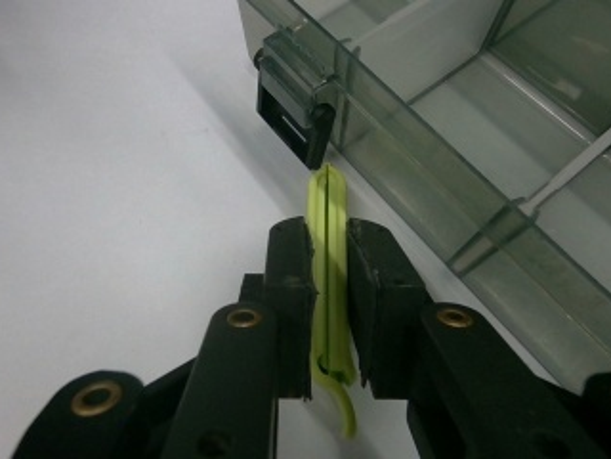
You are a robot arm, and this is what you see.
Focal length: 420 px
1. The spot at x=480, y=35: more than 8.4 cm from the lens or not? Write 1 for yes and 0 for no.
1
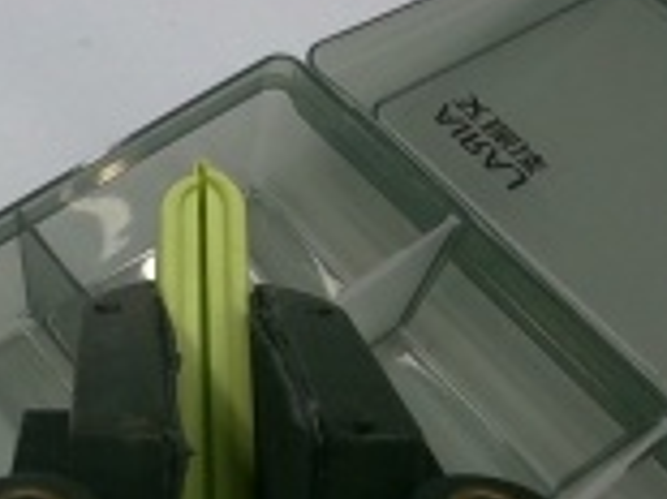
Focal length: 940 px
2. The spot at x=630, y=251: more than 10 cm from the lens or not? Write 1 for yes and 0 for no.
1
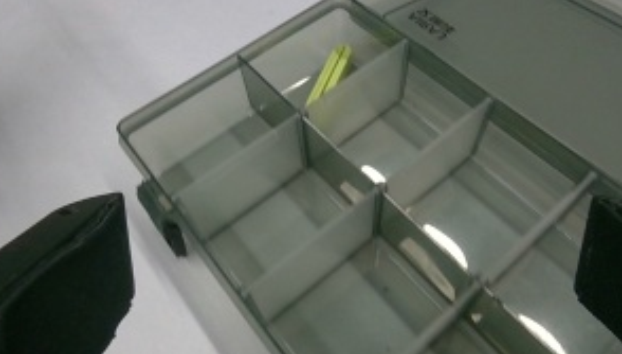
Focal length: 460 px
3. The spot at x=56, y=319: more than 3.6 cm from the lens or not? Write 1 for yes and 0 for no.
1
